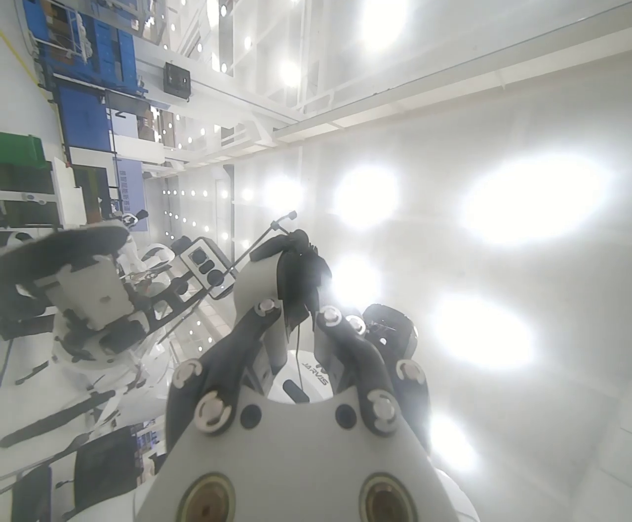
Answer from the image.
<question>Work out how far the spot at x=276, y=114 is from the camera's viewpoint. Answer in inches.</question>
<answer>115.4 inches</answer>
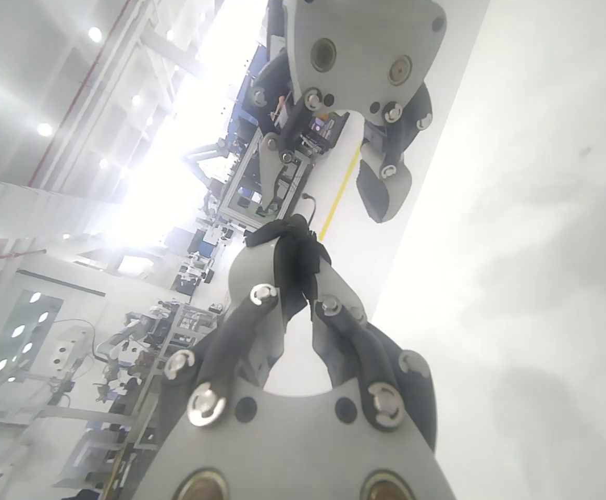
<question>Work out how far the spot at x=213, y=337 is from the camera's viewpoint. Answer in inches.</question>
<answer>3.1 inches</answer>
